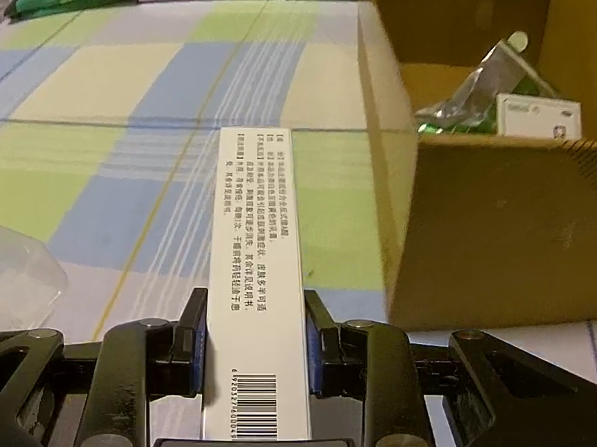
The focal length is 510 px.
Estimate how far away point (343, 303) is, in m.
0.289
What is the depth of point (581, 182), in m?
0.189
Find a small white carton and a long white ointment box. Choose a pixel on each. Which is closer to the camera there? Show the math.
Small white carton: pixel (538, 116), depth ~ 26.5 cm
Long white ointment box: pixel (255, 248), depth ~ 13.0 cm
Compare the depths: 13.0 < 26.5
Closer: long white ointment box
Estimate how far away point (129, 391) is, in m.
0.071
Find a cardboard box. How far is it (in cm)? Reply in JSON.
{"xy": [558, 227], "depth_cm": 20.7}
